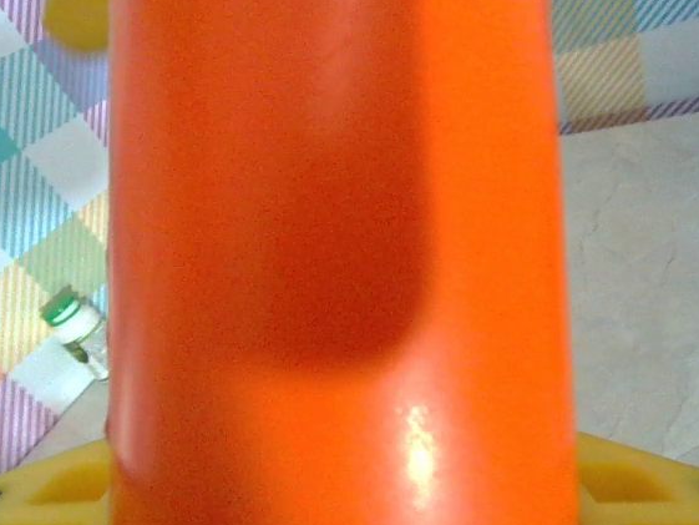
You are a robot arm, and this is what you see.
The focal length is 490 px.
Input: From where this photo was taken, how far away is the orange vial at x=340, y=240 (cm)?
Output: 4.6 centimetres
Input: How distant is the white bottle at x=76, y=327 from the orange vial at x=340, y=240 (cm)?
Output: 57.7 centimetres
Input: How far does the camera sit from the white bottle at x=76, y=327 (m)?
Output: 0.534 metres
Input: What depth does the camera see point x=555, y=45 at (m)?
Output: 0.578 metres
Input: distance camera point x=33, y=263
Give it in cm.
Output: 54.9 centimetres
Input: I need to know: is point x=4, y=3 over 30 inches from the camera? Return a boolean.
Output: False
